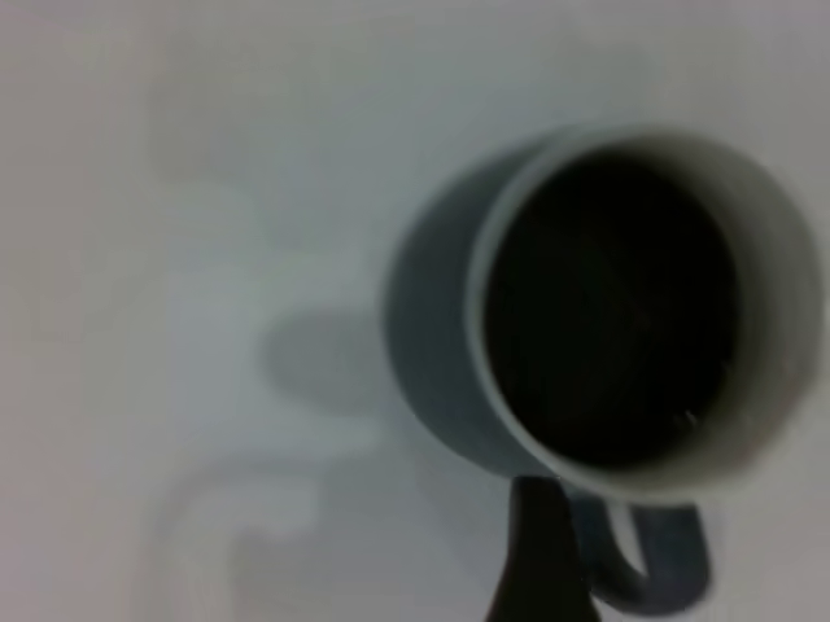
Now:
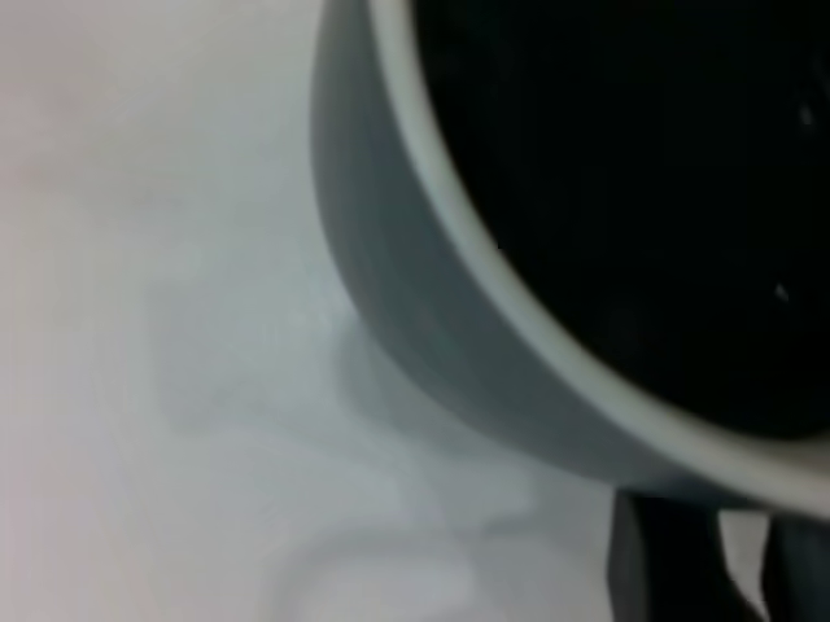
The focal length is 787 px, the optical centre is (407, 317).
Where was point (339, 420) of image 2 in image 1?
[340, 391]
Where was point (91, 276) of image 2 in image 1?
[191, 292]
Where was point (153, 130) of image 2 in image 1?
[236, 202]
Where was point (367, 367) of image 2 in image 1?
[359, 358]
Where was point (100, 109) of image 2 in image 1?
[203, 187]
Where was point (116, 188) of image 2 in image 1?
[210, 237]
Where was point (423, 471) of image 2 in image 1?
[390, 425]
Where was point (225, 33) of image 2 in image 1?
[284, 144]
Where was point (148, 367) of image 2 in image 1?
[223, 351]
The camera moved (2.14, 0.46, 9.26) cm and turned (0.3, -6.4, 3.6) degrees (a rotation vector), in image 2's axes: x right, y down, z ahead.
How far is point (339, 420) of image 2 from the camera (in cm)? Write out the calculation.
Match in image 1: (340, 391)
Lens distortion: small
Corrected for the turn = (340, 391) rotated by (-0.3, 6.4, -3.6) degrees = (433, 396)
Shift in x = 433 - 339 = 94 px
Pixels from centre = 433 - 407 = 26 px
Depth = (focal length * move right - pixels from centre * move ahead) / shift = (787 * 2.14 - 26 * 9.26) / 94 = (1684.18 - 240.76) / 94 = 1443.42 / 94 = 15.4 cm
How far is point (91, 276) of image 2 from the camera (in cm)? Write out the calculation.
Match in image 1: (191, 292)
Lens distortion: small
Corrected for the turn = (191, 292) rotated by (-0.3, 6.4, -3.6) degrees = (282, 307)
Shift in x = 282 - 91 = 191 px
Pixels from centre = 282 - 407 = -125 px
Depth = (focal length * move right - pixels from centre * move ahead) / shift = (787 * 2.14 - (-125) * 9.26) / 191 = (1684.18 - (-1157.5)) / 191 = 2841.68 / 191 = 14.9 cm
